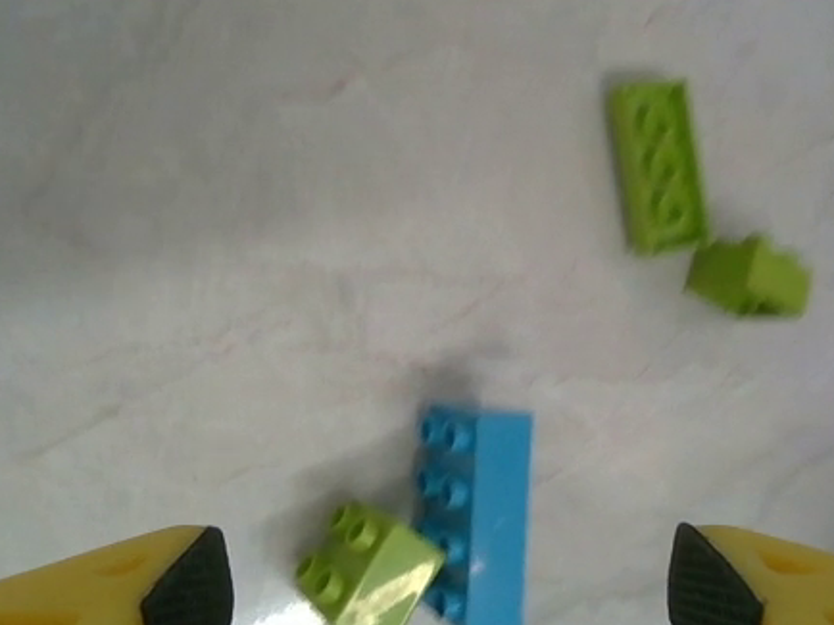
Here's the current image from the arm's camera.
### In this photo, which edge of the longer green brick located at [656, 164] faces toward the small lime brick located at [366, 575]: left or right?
Left.

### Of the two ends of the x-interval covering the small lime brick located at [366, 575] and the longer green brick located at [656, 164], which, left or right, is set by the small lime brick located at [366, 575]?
Left.

